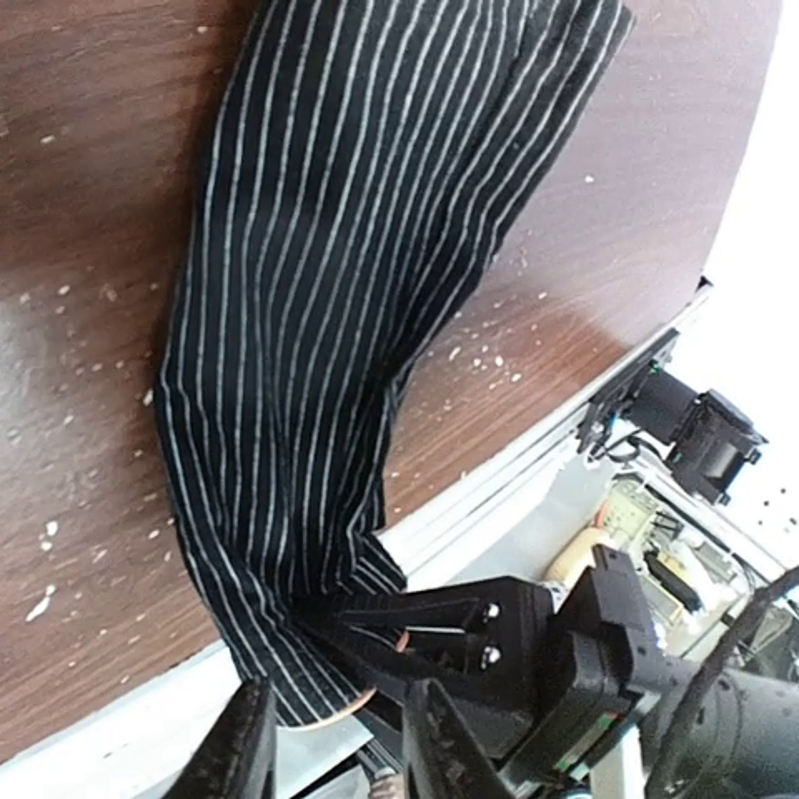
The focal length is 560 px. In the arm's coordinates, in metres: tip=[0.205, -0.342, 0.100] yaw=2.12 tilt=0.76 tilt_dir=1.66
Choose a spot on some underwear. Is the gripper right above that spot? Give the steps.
Underwear: pixel (340, 333)
Where the gripper would land: (122, 431)
Gap right in the image ~ 0.066 m
Gap up in the image ~ 0.009 m
Image right, in the arm's axes = (cos(yaw), sin(yaw)) = (cos(2.12), sin(2.12)) = (-0.522, 0.853)
Image up, in the arm's axes = (-sin(yaw), cos(yaw)) = (-0.853, -0.522)
Move = gap right * image right + gap up * image up = 0.066 * (-0.522, 0.853) + 0.009 * (-0.853, -0.522) = (-0.042, 0.052) m
New position = tip + move = (0.205, -0.342) + (-0.042, 0.052) = (0.163, -0.290) m
Length of the move = sqrt((-0.042)**2 + 0.052**2) = 0.067 m
Lined up (within 0.02 m)? 0.067 >= 0.02, so no
